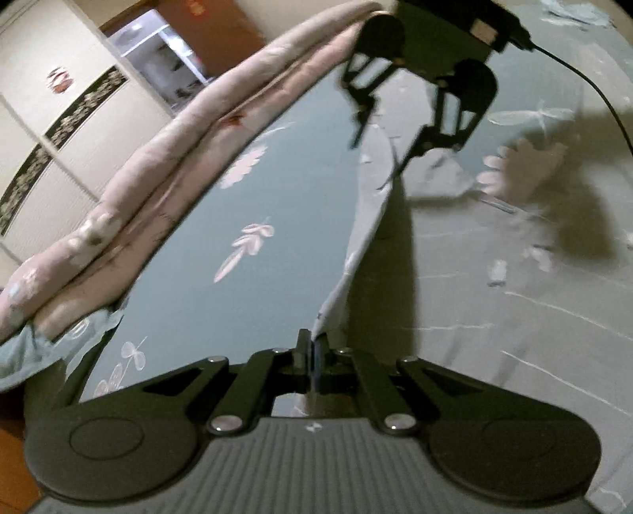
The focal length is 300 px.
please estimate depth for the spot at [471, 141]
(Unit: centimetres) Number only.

30.4

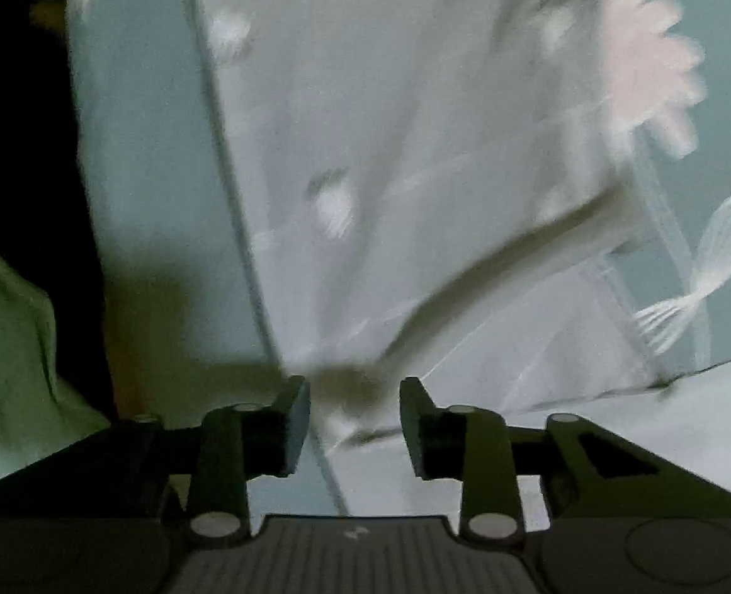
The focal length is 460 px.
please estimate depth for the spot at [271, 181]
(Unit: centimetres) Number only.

20.6

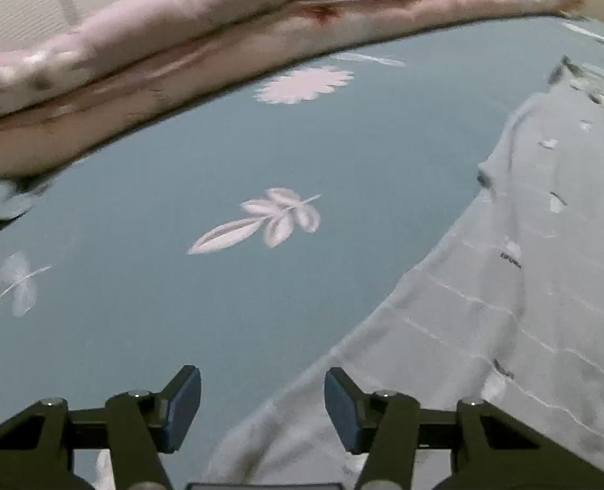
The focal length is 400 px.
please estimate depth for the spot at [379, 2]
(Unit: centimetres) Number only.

65.2

